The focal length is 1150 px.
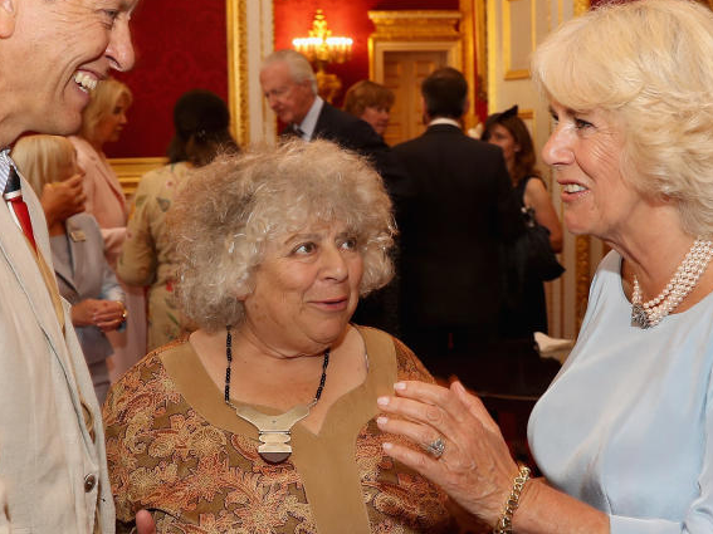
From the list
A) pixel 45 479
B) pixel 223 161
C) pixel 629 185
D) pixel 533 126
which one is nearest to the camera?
pixel 45 479

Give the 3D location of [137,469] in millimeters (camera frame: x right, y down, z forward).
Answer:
(-392, 363, 2037)

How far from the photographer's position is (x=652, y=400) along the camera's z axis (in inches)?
65.0

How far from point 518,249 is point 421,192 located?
0.60 meters

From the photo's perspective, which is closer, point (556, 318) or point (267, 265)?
point (267, 265)

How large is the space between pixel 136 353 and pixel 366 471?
127 inches

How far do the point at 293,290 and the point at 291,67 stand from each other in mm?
3415

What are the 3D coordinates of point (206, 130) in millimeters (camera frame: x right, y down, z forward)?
(-652, -598, 4970)

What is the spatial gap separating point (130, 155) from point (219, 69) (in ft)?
2.47

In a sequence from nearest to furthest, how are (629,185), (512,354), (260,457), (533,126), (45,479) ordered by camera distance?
1. (45,479)
2. (629,185)
3. (260,457)
4. (512,354)
5. (533,126)

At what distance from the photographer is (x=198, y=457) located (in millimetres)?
2028

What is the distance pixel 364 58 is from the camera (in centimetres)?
1511

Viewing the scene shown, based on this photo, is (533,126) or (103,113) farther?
(533,126)

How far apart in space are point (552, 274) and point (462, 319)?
54 cm

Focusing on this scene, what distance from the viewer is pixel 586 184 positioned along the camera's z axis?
177 cm

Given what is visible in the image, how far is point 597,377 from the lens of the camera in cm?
183

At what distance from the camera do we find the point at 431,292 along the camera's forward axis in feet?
17.3

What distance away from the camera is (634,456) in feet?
5.41

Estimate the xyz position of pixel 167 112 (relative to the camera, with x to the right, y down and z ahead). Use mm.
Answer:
(-1152, -945, 6951)

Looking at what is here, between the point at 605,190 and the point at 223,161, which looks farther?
the point at 223,161

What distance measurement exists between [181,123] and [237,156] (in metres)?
2.57

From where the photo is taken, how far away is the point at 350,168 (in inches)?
93.9

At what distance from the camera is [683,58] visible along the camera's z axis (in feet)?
5.44
